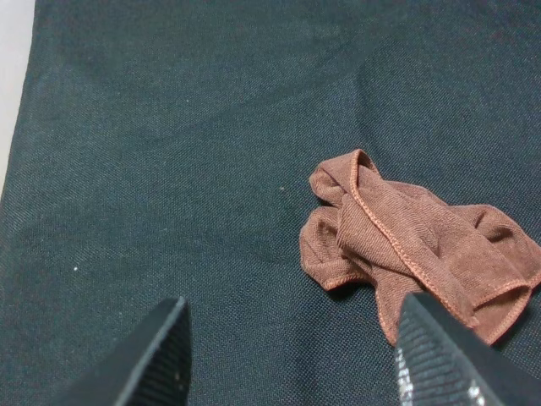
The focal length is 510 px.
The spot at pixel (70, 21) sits 51.2 centimeters from the camera.
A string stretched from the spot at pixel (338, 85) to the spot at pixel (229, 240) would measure 17.9 centimeters.
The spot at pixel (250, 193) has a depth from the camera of 40.8 centimeters.
